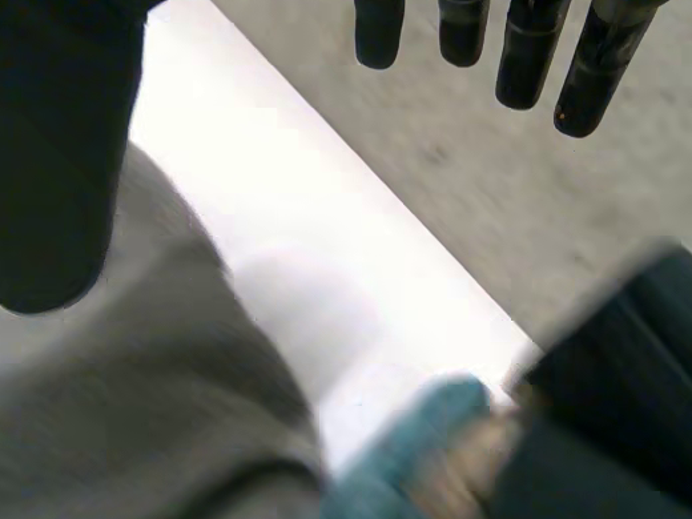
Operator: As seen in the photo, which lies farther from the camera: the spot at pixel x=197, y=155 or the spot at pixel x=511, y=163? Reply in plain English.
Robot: Of the spot at pixel x=197, y=155 and the spot at pixel x=511, y=163, the one sitting further away is the spot at pixel x=511, y=163.
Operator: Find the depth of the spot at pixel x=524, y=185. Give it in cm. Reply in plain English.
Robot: From where the picture was taken, the spot at pixel x=524, y=185 is about 60.0 centimeters away.
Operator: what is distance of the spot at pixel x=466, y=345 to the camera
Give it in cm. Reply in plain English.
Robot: From the lens, the spot at pixel x=466, y=345 is about 49.9 centimeters away.
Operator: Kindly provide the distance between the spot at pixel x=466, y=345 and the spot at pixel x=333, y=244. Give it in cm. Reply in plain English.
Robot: The actual distance between the spot at pixel x=466, y=345 and the spot at pixel x=333, y=244 is close to 16.5 centimeters.
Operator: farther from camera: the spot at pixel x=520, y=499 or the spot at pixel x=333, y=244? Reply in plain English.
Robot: Between the spot at pixel x=333, y=244 and the spot at pixel x=520, y=499, the one that lies farther from the camera is the spot at pixel x=333, y=244.
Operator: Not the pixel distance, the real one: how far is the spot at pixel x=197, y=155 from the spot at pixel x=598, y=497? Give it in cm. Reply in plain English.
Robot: As the crow flies, the spot at pixel x=197, y=155 to the spot at pixel x=598, y=497 is 35.1 centimeters.
